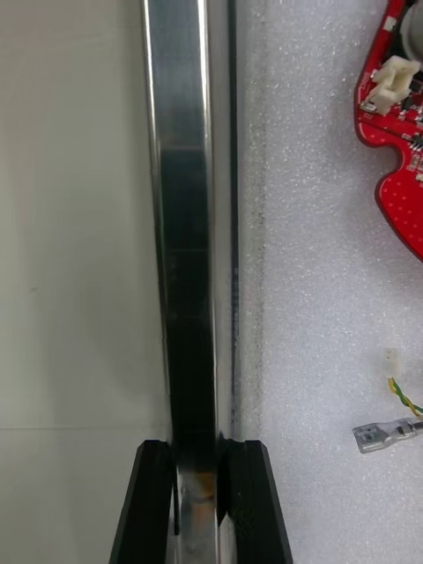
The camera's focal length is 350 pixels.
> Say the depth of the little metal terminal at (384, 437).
Approximately 10.9 cm
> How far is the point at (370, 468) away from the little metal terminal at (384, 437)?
Approximately 1.7 cm
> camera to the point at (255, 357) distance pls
Approximately 10.4 cm
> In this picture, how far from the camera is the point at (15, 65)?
Approximately 8.6 cm
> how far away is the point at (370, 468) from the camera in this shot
Approximately 11.7 cm
